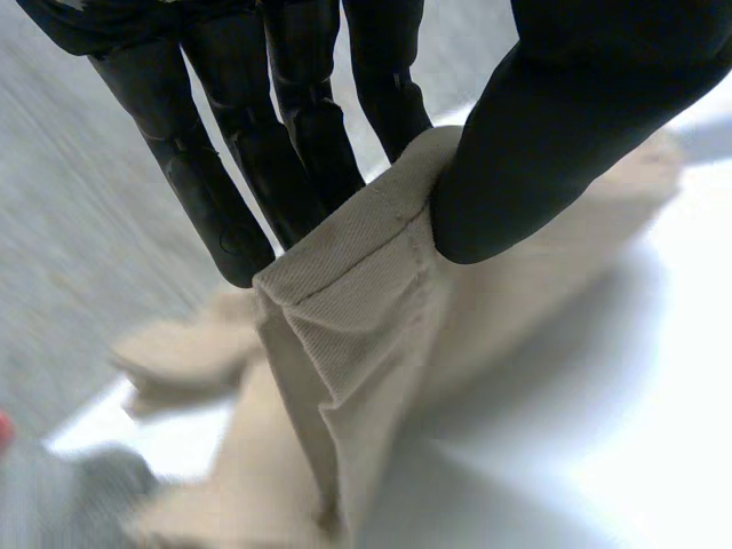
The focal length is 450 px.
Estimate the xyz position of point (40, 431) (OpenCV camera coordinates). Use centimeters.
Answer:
(-40.9, 19.2, 55.8)

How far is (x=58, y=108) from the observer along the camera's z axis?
0.564 meters

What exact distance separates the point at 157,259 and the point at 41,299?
0.476 feet

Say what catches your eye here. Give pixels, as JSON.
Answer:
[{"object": "tan garment", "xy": [355, 332]}, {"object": "table", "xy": [618, 435]}]

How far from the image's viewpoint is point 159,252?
639 millimetres

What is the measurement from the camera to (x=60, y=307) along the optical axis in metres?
0.568

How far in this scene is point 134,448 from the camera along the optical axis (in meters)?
0.392

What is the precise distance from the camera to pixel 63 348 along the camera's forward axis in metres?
0.571

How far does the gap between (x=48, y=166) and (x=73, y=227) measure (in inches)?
3.11

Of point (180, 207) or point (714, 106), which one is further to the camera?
point (180, 207)

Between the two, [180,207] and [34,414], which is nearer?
[34,414]

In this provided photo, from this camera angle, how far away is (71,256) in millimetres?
575

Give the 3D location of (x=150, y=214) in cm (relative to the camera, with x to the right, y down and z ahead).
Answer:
(-30.6, -9.0, 63.1)

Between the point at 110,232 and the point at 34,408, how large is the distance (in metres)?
0.239

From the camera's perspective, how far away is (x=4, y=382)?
0.535 m

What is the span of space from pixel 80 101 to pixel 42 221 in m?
0.164

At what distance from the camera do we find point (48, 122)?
558mm
